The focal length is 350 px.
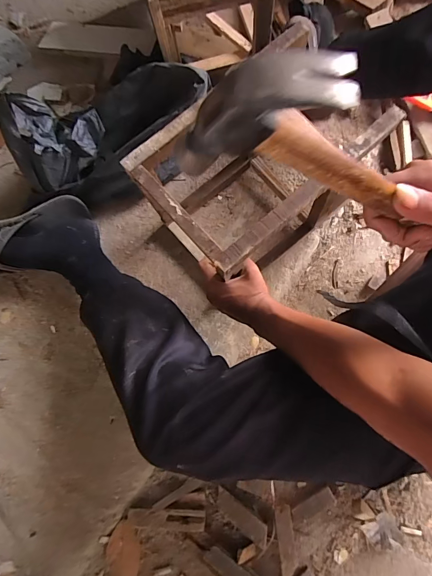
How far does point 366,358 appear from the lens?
1.044ft

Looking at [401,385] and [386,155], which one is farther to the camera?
[386,155]

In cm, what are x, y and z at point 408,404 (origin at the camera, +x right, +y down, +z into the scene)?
(14.7, 8.8, 25.8)

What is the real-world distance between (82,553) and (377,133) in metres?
0.82

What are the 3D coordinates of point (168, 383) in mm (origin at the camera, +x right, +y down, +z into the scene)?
(-52, 111, 420)

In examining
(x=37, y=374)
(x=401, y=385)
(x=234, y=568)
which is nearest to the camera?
(x=401, y=385)

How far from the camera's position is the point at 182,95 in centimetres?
62.0

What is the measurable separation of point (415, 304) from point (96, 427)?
0.57m

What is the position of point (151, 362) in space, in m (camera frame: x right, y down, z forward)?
(-0.082, 0.097, 0.471)

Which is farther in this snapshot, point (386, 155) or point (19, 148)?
point (386, 155)

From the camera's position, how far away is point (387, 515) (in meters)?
0.61

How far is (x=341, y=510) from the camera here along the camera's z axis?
24.60 inches

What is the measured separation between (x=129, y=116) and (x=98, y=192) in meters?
0.16

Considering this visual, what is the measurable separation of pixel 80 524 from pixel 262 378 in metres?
0.48

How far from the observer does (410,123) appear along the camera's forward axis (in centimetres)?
72.7

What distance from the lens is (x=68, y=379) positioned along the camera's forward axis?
2.251 ft

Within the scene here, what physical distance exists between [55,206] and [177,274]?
0.866 feet

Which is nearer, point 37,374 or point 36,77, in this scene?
point 37,374

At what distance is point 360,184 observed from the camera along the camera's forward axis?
0.710 ft

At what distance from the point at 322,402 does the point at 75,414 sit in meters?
0.49

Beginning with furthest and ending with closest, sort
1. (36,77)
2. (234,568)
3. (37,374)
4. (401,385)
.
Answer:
(36,77) → (37,374) → (234,568) → (401,385)

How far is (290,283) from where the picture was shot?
0.71m

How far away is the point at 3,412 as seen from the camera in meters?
0.69
